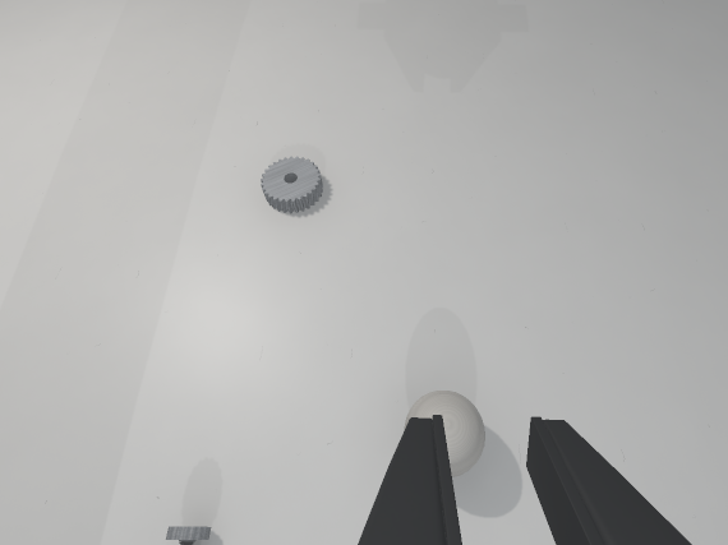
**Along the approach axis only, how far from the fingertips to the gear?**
24.2 cm.

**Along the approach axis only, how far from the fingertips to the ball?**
9.7 cm.

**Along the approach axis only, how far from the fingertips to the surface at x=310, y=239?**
22.3 cm.

